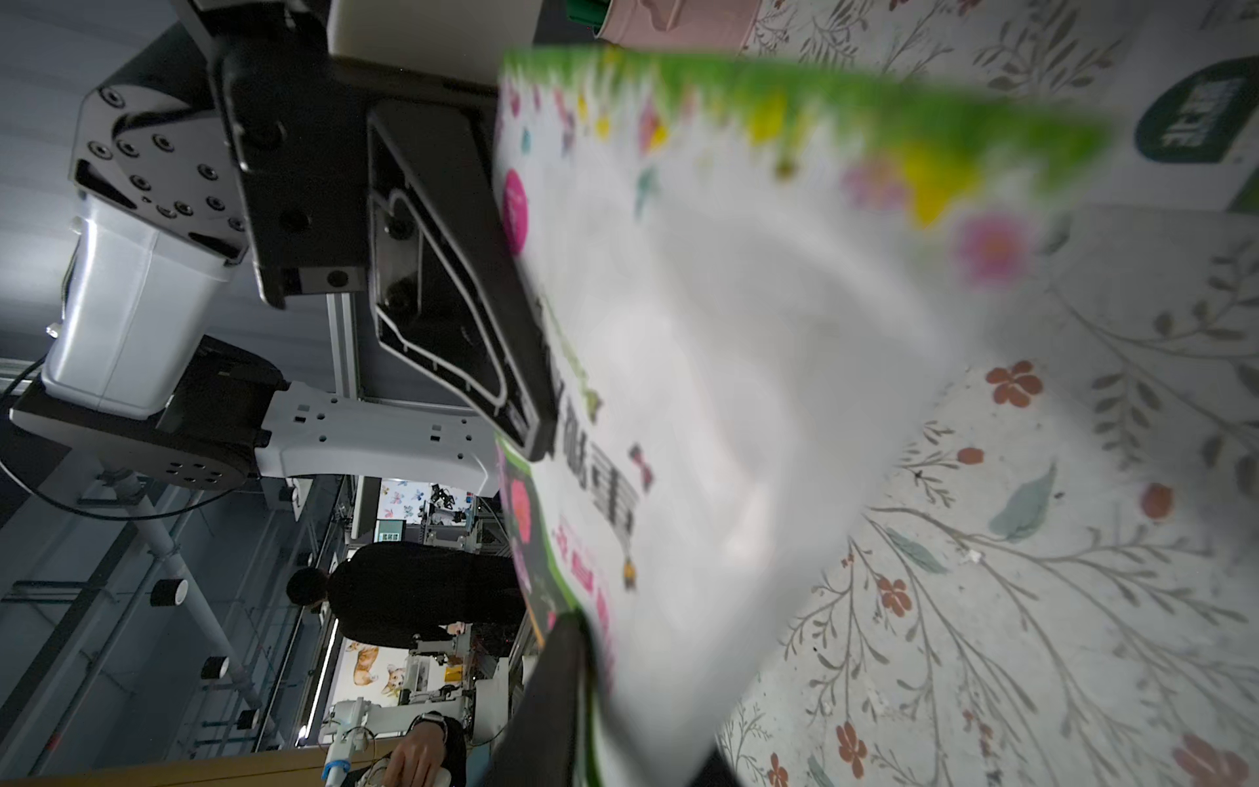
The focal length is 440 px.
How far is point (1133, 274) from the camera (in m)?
0.134
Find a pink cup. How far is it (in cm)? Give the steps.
Pixel: (719, 28)
Edge pixels: (602, 26), (751, 26)
Size in the image = 751 - 602 = 149 px
Physical size ≈ 11.9 cm
Depth = focal length · physical size / size in the image = 440 · 11.9 / 149 = 35.1 cm
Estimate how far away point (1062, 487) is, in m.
0.144
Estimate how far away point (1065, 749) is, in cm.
13.7
